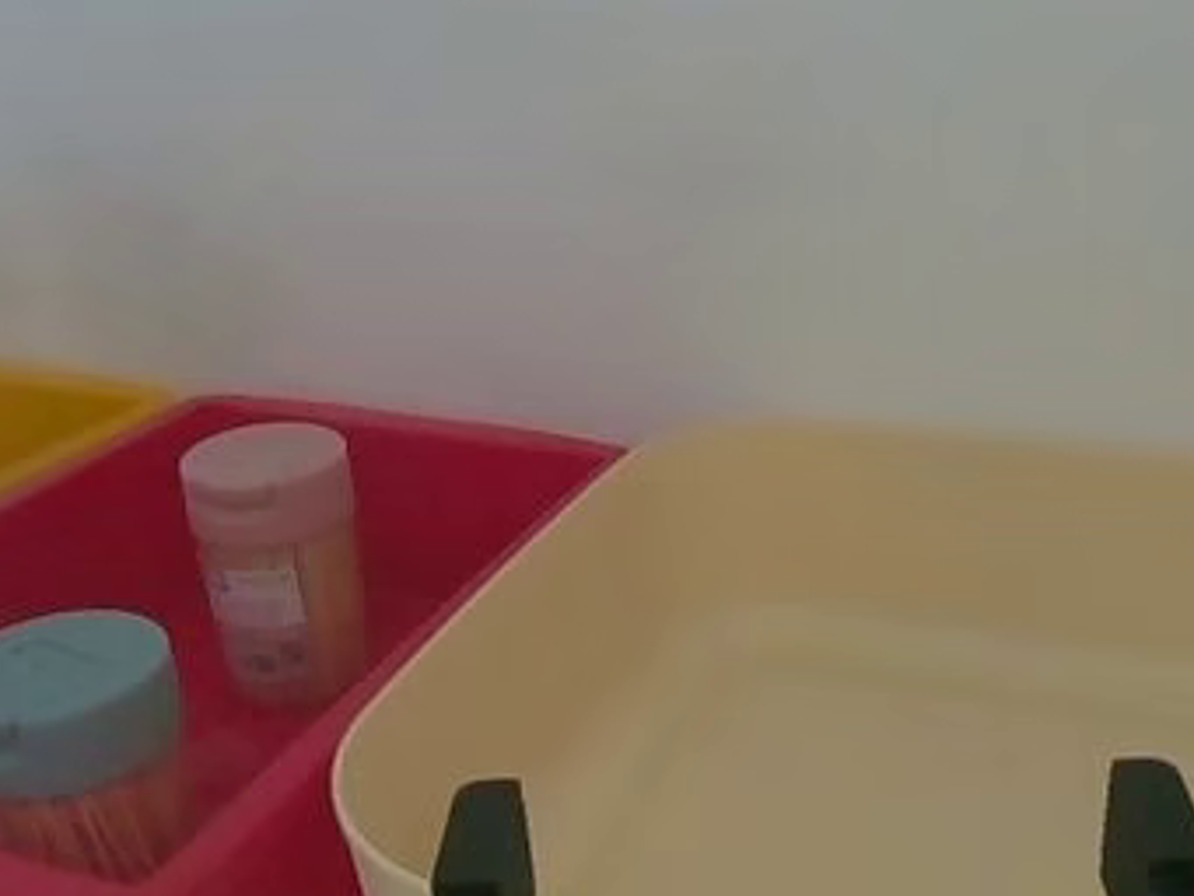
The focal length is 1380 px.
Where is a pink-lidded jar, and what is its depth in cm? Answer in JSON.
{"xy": [260, 488], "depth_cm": 40.2}
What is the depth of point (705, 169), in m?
0.448
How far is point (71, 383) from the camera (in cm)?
51.6
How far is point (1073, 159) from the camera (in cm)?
40.9
